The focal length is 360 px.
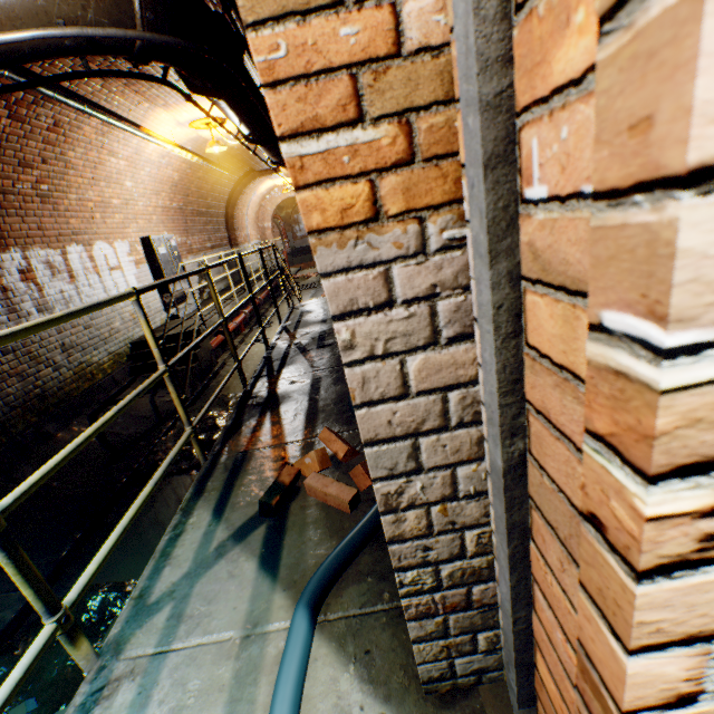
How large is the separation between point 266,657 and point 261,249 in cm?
528

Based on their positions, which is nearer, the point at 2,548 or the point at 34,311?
the point at 2,548

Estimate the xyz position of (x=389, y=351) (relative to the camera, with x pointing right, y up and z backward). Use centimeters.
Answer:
(6, 1, -69)

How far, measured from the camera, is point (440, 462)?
79 cm

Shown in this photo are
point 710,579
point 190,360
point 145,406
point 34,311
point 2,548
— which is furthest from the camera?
point 190,360

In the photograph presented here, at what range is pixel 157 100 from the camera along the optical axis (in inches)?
229

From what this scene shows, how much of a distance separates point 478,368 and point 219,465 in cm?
222

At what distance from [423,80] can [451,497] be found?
31.6 inches

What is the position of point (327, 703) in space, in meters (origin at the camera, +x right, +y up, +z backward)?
(-0.09, -1.08, -1.11)

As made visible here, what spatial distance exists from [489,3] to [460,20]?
44mm

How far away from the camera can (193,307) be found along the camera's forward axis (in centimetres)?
941

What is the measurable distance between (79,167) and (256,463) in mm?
6450

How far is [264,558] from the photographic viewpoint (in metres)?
1.66

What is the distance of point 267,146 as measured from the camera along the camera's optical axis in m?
5.18

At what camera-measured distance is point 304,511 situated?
189 cm

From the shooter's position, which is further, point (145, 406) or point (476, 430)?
point (145, 406)

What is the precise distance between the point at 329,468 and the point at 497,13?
6.91ft

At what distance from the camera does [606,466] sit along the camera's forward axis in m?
0.34

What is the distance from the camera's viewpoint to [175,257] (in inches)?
351

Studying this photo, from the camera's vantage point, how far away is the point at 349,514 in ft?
5.92

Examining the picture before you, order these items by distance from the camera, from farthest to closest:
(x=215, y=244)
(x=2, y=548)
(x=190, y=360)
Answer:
(x=215, y=244), (x=190, y=360), (x=2, y=548)

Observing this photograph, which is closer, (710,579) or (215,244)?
(710,579)

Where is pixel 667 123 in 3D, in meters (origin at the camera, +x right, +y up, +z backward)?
(0.19, 0.14, -0.21)
